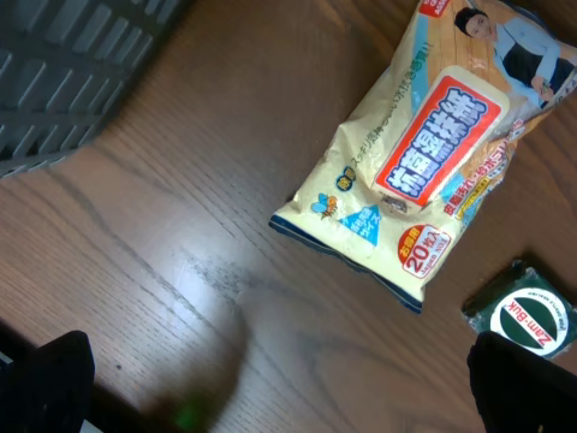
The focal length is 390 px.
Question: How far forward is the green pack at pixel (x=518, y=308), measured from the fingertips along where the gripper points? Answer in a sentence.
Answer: Along the tool axis, the green pack at pixel (x=518, y=308) sits beyond the tool tip by 162 millimeters.

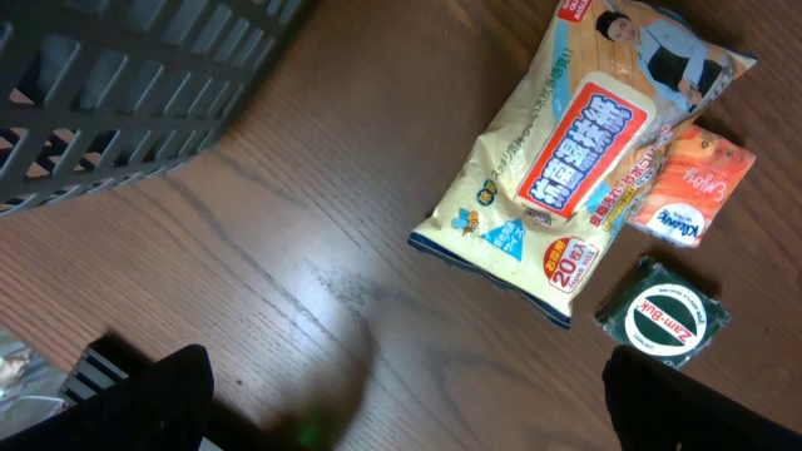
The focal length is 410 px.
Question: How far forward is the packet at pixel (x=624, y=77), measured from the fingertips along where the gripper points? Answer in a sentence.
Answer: Along the tool axis, the packet at pixel (x=624, y=77) sits beyond the tool tip by 185 millimeters.

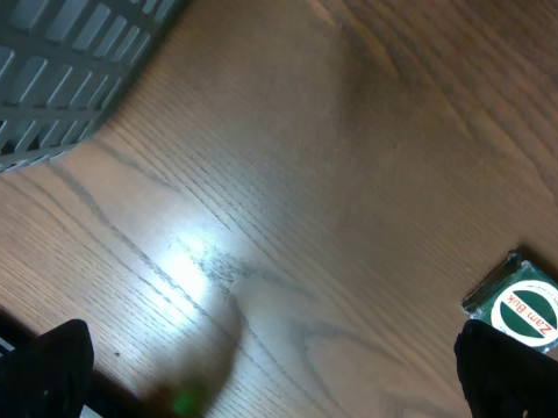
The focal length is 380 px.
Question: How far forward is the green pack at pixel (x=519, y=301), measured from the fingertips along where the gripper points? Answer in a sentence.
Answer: Along the tool axis, the green pack at pixel (x=519, y=301) sits beyond the tool tip by 161 millimeters.

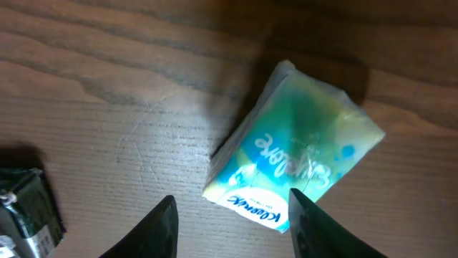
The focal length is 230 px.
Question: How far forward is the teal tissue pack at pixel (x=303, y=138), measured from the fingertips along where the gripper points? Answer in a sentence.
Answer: Along the tool axis, the teal tissue pack at pixel (x=303, y=138) sits beyond the tool tip by 16 millimeters.

